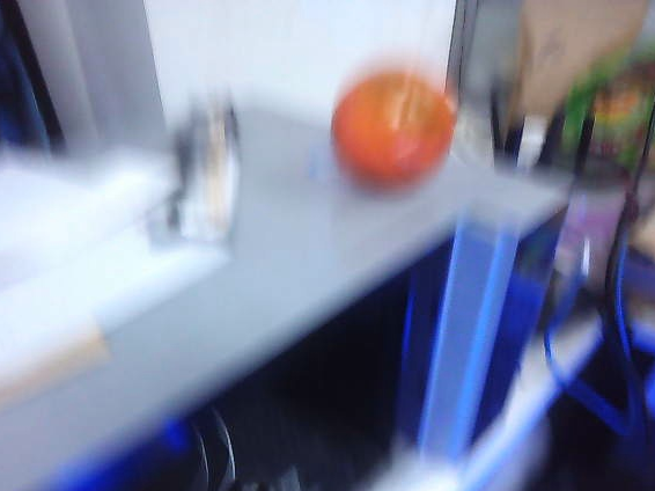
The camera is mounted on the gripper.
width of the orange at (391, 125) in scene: 7.2 cm
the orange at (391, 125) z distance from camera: 30.0 cm
